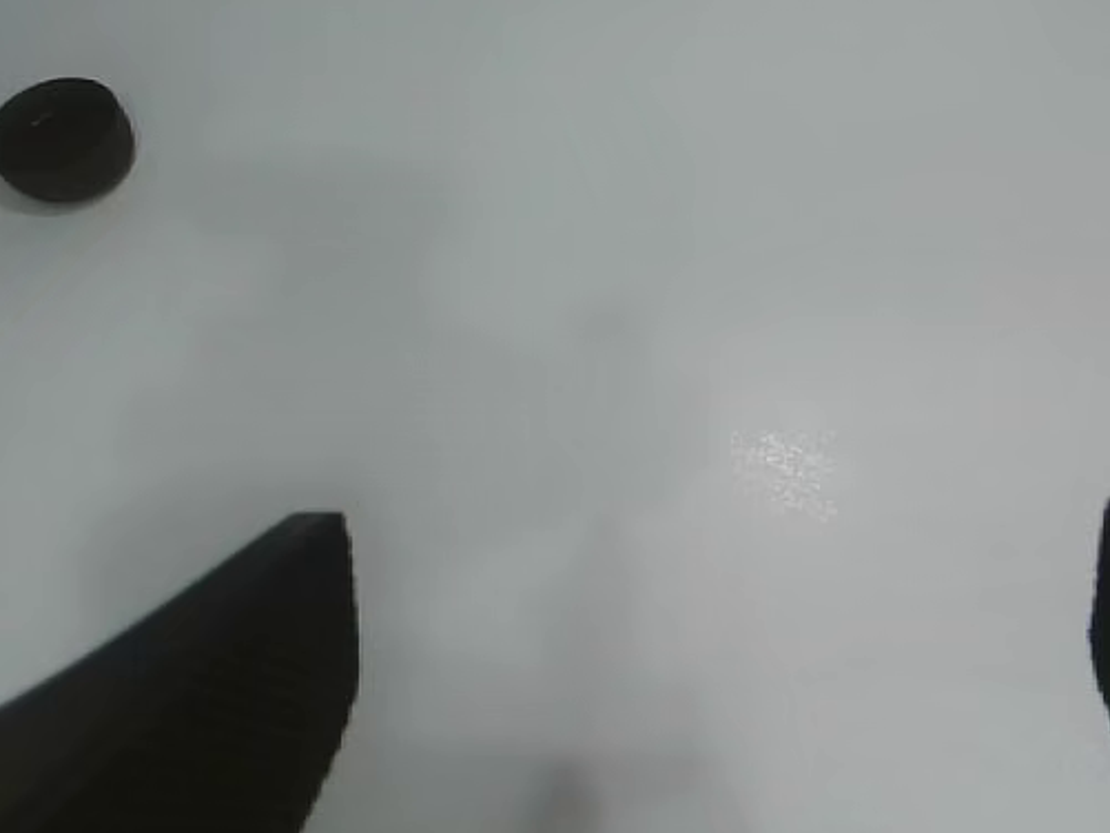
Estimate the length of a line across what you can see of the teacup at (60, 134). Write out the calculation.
True span ~ 4.9 cm
Edges: (60, 78), (60, 207)
Span in the image = 207 - 78 = 129 px
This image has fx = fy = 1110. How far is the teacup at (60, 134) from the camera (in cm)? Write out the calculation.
Distance from the camera = focal length * true span / span in the image = 1110 * 4.9 / 129 = 42.2 cm
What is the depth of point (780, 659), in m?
0.34
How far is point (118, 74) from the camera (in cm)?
43.5
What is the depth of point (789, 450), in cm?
37.2
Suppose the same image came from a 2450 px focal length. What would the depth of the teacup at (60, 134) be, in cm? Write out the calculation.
Distance from the camera = focal length * true span / span in the image = 2450 * 4.9 / 129 = 93.1 cm
